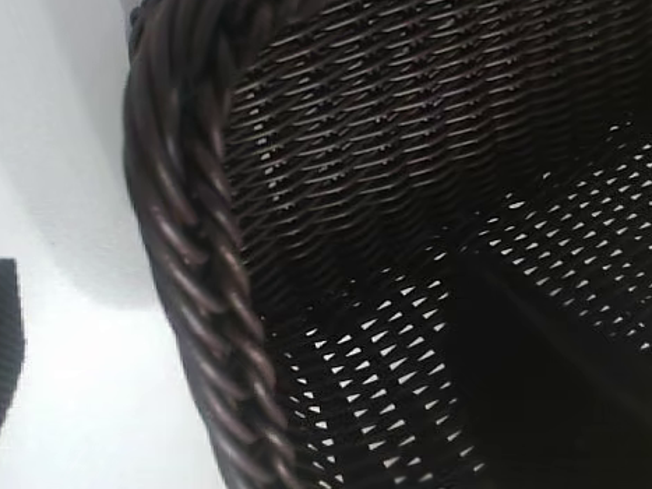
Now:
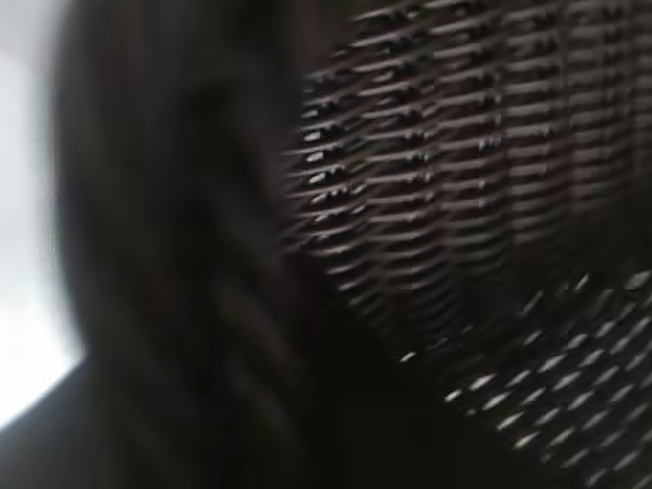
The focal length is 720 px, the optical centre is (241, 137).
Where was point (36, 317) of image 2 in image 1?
[41, 279]
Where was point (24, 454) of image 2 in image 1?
on the gripper
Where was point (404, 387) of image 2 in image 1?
on the gripper
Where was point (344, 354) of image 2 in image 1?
on the gripper
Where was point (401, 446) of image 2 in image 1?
on the gripper
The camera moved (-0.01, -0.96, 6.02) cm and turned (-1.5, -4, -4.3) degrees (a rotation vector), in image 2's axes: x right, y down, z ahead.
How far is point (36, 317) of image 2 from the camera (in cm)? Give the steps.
In image 1: (41, 279)
Lens distortion: small
With the camera's turn undone = (41, 279) rotated by (1.5, 4, 4.3) degrees = (86, 244)
Parallax in y = 244 - 317 = -73 px
Pixels from centre = 244 - 137 = 107 px
Depth = (focal length * move down - pixels from centre * move ahead) / parallax = (720 * (-0.96) - 107 * 6.02) / (-73) = (-691.2 - 644.14) / (-73) = -1335.34 / (-73) = 18.3 cm
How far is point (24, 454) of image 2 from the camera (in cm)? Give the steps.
In image 1: it moves with the camera, so can't triangulate
Depth by eye ≈ 6.5 cm
